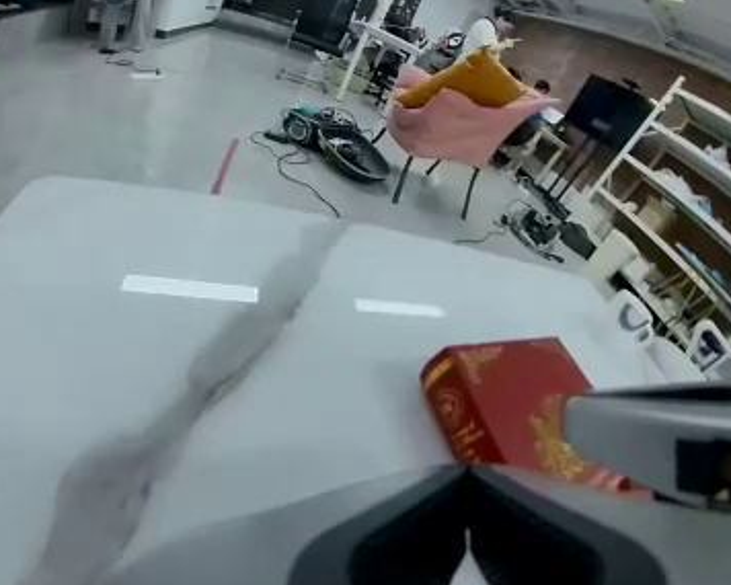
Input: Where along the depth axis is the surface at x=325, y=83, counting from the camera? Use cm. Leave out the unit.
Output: 306.7
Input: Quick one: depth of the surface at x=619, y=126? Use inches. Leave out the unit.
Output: 92.0
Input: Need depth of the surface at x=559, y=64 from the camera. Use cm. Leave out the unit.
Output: 345.1
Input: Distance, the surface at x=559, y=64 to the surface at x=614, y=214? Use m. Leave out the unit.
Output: 2.842
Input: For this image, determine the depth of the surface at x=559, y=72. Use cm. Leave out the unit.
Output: 344.5
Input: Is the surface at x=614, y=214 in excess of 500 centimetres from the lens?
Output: no
